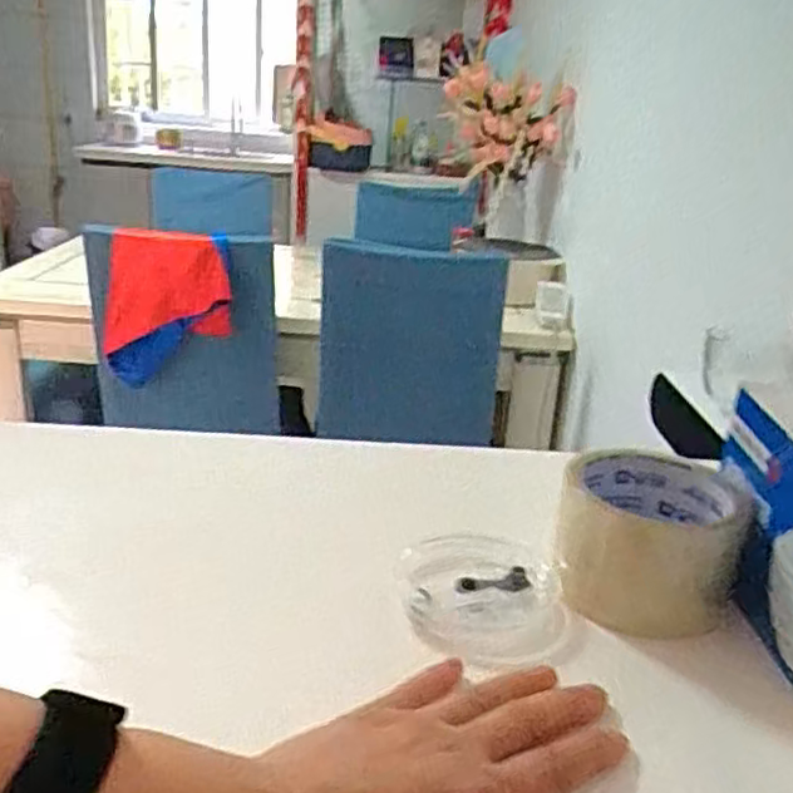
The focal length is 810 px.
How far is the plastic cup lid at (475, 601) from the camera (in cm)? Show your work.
Edge pixels: (403, 608), (565, 608)
Physical span ≈ 8.0 cm
Span in pixels = 565 − 403 = 162 px
Distance from the camera = focal length × physical span ÷ span in pixels = 810 × 8.0 ÷ 162 = 40.0 cm
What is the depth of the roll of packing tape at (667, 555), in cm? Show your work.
Edge pixels: (555, 533), (747, 533)
Physical span ≈ 9.9 cm
Span in pixels = 747 − 555 = 192 px
Distance from the camera = focal length × physical span ÷ span in pixels = 810 × 9.9 ÷ 192 = 41.8 cm
